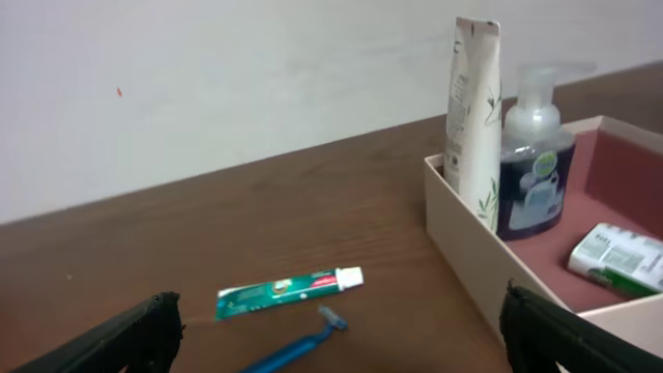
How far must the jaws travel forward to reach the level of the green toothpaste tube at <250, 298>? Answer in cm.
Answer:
16.9 cm
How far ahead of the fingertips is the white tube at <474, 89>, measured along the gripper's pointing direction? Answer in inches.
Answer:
6.8 in
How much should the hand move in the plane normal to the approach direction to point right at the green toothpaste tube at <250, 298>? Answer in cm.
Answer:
left: 8.0 cm; down: 16.4 cm
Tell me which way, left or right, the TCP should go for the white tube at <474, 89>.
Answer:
right
